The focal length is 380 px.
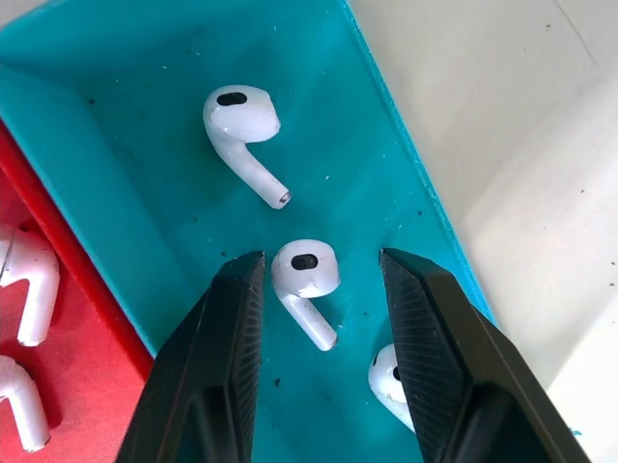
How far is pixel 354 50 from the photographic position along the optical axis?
0.352ft

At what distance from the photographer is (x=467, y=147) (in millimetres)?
120

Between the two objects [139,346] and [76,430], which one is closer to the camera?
[139,346]

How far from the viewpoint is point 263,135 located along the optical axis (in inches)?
3.93

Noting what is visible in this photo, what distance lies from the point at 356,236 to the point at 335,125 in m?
0.03

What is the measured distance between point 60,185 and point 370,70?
0.08 m

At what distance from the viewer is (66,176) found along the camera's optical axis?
76mm

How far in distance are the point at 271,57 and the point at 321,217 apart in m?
0.05

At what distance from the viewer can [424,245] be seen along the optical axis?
11.7 centimetres

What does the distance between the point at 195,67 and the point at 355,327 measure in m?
0.09

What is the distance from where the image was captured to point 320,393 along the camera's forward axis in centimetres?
12.1

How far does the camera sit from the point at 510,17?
4.47 inches

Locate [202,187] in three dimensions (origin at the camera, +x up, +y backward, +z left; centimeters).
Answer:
(1.2, -10.7, 2.8)

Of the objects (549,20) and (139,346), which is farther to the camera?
(549,20)

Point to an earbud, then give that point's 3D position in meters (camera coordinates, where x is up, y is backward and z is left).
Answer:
(303, 275), at (-0.012, -0.100, 0.000)

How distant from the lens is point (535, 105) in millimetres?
119

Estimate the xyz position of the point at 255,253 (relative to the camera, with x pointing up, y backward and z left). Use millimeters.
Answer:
(-6, -100, 13)
